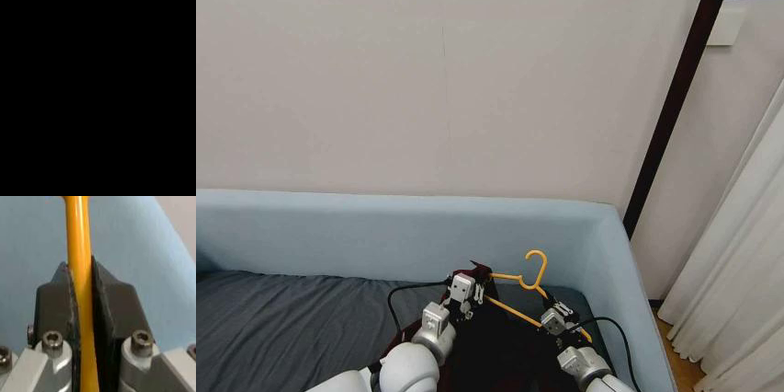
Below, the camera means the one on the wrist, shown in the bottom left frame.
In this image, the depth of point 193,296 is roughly 19.1 inches.
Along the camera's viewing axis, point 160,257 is 19.0 inches out.
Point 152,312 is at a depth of 19.5 inches.
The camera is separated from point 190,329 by 19.2 inches.
